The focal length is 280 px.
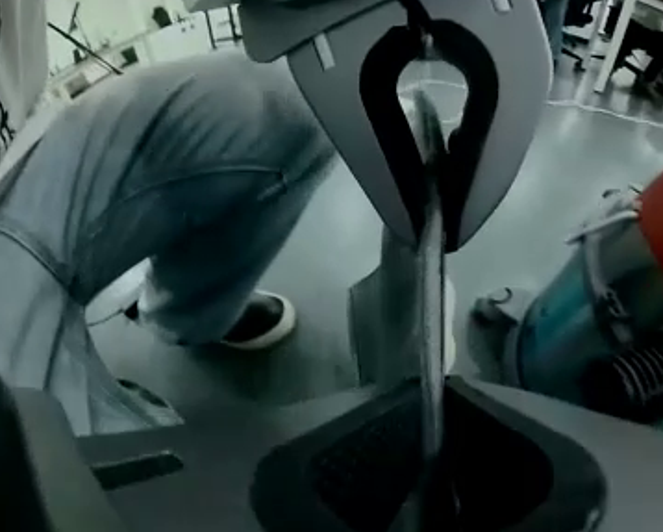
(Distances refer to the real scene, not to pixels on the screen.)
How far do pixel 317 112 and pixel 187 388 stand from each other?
609mm

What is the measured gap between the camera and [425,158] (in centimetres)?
11.9

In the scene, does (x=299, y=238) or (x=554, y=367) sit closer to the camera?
(x=554, y=367)

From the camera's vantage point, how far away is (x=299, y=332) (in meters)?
0.564

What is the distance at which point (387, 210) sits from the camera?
0.389ft

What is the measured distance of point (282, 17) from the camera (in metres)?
0.088

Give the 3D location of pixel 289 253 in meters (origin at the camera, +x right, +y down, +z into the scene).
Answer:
(-0.098, -0.030, 0.687)

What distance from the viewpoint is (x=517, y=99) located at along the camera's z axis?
0.073 metres

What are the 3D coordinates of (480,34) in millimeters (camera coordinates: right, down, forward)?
(43, -78, 67)

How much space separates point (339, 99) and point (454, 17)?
51mm

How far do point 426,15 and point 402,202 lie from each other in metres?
0.072

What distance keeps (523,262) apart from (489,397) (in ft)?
1.912

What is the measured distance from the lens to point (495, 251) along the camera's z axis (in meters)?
0.564

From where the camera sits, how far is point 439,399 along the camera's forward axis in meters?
0.098

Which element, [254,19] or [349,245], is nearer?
[254,19]

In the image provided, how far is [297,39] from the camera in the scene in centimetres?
9.0

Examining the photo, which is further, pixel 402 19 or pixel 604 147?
pixel 604 147
